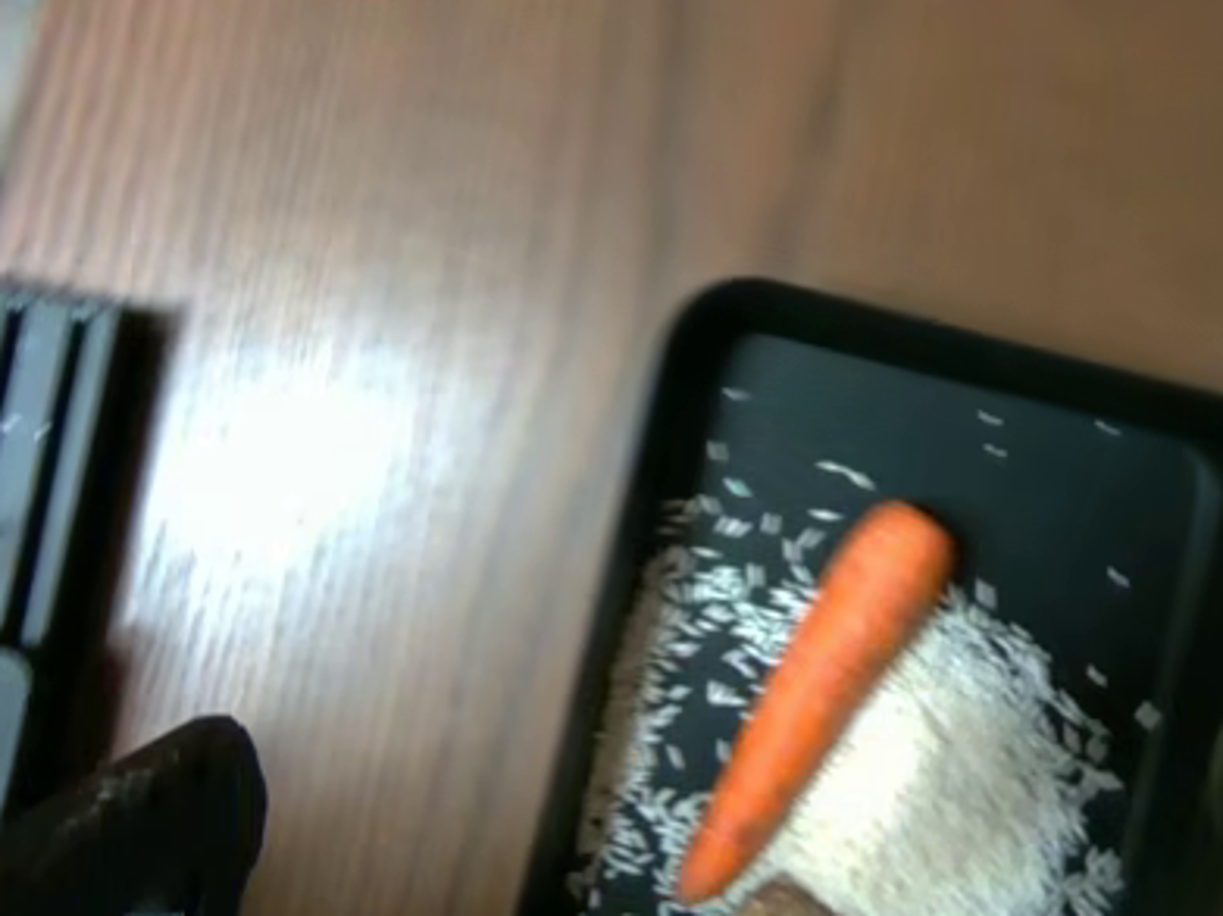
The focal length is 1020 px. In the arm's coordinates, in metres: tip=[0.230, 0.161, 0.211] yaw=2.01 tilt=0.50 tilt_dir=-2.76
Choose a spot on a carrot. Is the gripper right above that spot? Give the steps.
Carrot: at (896, 558)
Where the gripper would land: (712, 547)
Offset right in the image ≈ 0.052 m
Offset up in the image ≈ 0.000 m
Image right, in the arm's axes = (cos(yaw), sin(yaw)) = (cos(2.01), sin(2.01)) = (-0.425, 0.905)
Image up, in the arm's axes = (-sin(yaw), cos(yaw)) = (-0.905, -0.425)
Move = offset right * image right + offset up * image up = 0.052 * (-0.425, 0.905) + 0.000 * (-0.905, -0.425) = (-0.022, 0.047) m
New position = tip + move = (0.230, 0.161) + (-0.022, 0.047) = (0.208, 0.208) m
Distance to move = sqrt((-0.022)^2 + 0.047^2) = 0.052 m
Lined up (within 0.02 m)? 0.052 >= 0.02, so no
